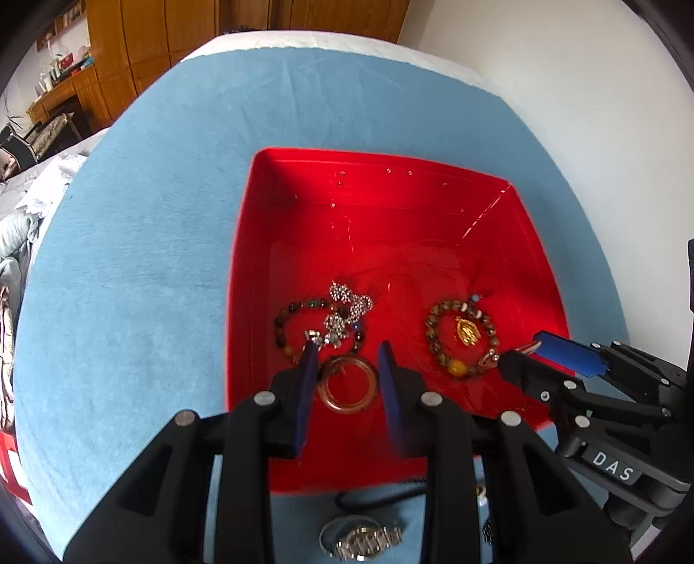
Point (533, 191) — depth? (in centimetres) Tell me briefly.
It's roughly 35.4 centimetres from the lens.
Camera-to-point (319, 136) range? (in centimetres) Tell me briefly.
29.5 centimetres from the camera.
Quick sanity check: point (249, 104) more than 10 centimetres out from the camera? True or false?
True.
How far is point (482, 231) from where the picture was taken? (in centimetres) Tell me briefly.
About 27.3 centimetres.
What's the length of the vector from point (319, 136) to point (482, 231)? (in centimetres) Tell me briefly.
~22.8 centimetres
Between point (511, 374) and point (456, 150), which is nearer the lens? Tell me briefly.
Should be point (511, 374).
